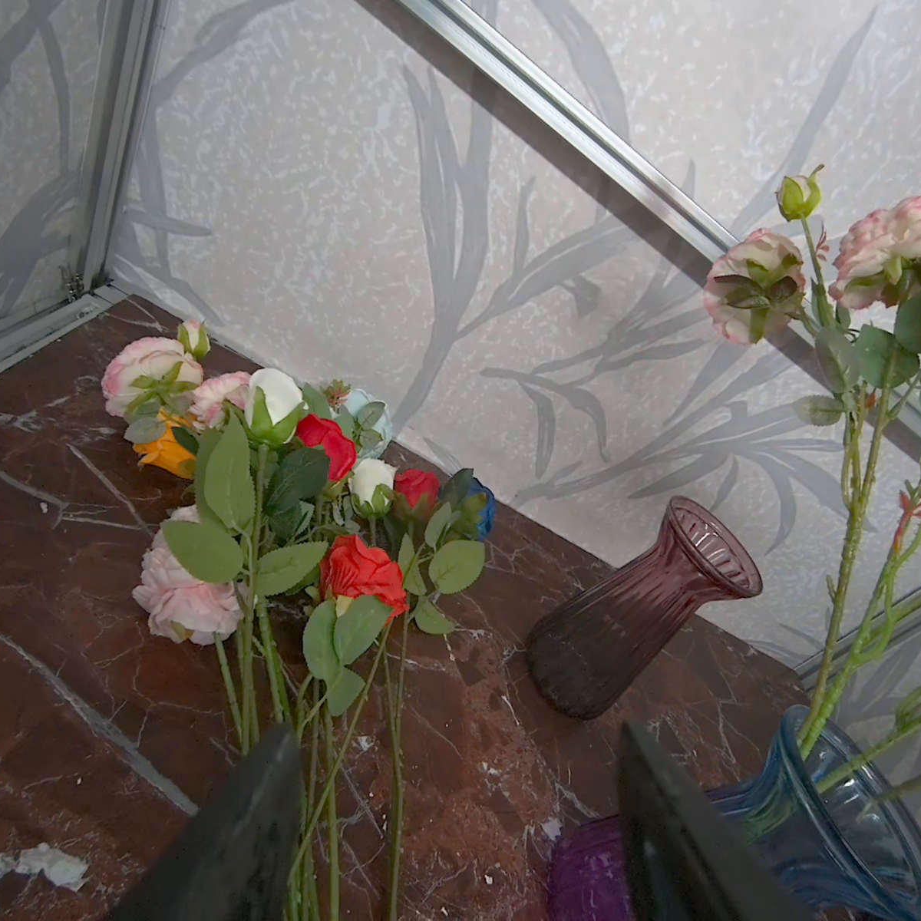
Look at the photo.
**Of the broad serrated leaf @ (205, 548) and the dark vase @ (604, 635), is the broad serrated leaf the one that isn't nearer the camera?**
No

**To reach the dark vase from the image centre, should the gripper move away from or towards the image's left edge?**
Away from

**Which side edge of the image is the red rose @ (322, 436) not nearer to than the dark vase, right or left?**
Right

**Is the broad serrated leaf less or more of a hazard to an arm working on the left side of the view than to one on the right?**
More

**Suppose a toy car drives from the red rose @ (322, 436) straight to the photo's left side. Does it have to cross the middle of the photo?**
No

